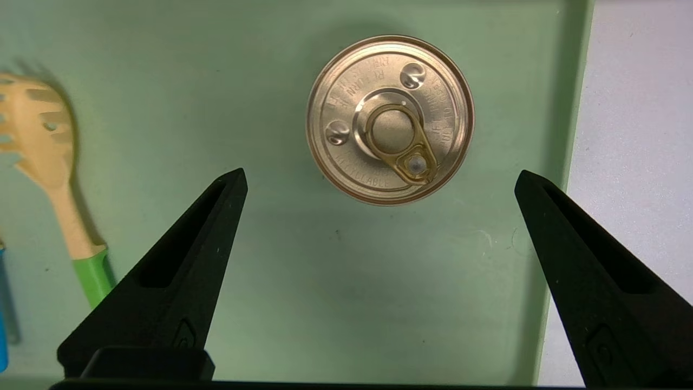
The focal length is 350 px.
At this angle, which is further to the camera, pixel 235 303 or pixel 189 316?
pixel 235 303

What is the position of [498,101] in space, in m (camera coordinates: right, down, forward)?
(0.075, -0.050, 0.178)

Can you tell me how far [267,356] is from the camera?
0.217 m

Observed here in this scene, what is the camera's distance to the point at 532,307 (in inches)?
7.77

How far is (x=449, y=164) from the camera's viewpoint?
148 millimetres

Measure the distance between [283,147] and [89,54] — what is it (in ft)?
0.375

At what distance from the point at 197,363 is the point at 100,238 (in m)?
0.189

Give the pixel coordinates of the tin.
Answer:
(390, 120)

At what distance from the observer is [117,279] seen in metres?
0.213

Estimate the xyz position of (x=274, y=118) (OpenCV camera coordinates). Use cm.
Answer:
(-4.0, -4.3, 18.7)

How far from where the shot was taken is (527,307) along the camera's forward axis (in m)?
0.198

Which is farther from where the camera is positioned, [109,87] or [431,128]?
[109,87]

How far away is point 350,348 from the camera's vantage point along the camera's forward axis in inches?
8.35

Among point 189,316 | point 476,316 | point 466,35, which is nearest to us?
point 189,316

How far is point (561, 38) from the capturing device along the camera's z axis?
0.544 feet

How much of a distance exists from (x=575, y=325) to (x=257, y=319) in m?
0.172

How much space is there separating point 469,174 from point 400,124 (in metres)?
0.060

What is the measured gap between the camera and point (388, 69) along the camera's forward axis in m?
0.141
